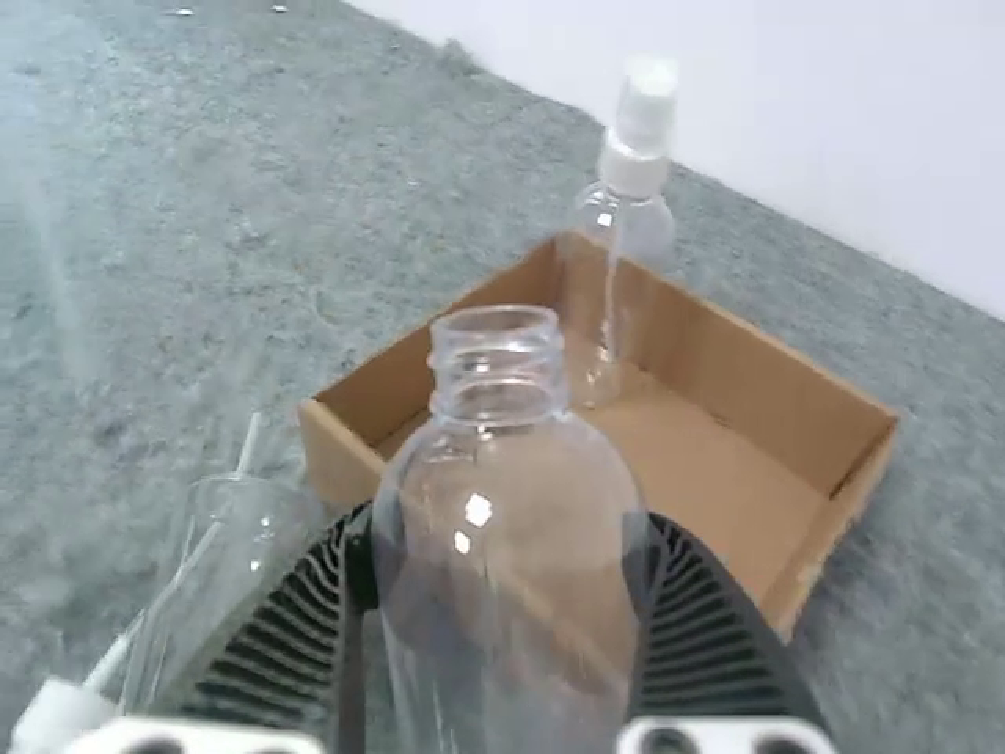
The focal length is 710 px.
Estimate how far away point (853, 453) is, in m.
0.268
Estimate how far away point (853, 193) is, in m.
0.415
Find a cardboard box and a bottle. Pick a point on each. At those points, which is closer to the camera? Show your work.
Cardboard box: at (748, 446), depth ≈ 29.5 cm
Bottle: at (511, 522), depth ≈ 10.5 cm
Compare the depths: 10.5 < 29.5
Answer: bottle
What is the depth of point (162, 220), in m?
0.352
